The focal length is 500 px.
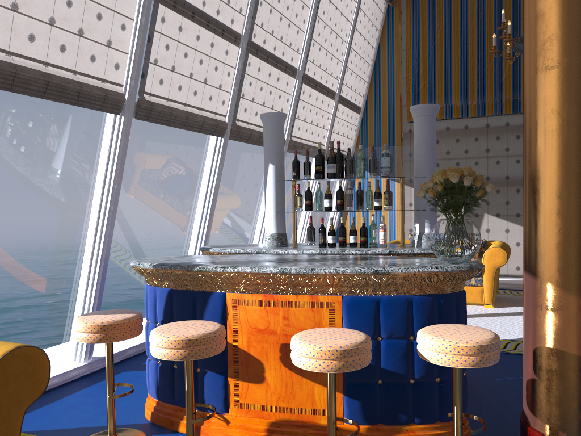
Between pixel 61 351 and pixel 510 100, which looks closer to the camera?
pixel 61 351

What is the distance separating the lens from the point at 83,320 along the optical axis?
2854 millimetres

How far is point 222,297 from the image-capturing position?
3.02m

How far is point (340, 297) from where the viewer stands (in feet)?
9.38

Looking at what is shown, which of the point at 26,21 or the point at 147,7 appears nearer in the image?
the point at 26,21

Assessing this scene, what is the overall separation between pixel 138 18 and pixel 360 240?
8.09 ft

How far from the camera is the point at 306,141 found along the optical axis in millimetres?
7440

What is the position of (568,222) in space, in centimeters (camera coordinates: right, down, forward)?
(137, -1, 258)

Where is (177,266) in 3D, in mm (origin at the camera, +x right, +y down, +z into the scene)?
(-752, 263, 3064)

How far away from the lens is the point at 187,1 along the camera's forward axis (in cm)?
440

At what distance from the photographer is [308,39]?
21.7 feet

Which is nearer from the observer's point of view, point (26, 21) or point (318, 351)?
point (318, 351)

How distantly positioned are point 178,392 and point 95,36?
2.55 meters

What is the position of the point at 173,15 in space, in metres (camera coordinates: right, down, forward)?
(-1.09, -1.77, 4.28)

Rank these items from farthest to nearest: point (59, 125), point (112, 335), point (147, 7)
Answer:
point (59, 125), point (147, 7), point (112, 335)

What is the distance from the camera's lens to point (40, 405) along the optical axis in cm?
365

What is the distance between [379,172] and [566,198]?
1716mm

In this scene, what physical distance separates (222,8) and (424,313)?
3.59 metres

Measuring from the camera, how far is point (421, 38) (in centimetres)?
885

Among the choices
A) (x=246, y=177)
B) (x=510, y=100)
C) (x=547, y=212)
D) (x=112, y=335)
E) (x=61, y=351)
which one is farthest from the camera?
(x=246, y=177)

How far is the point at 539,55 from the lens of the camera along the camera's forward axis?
266 centimetres

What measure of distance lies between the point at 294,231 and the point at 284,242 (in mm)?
174

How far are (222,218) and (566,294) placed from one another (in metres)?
26.3
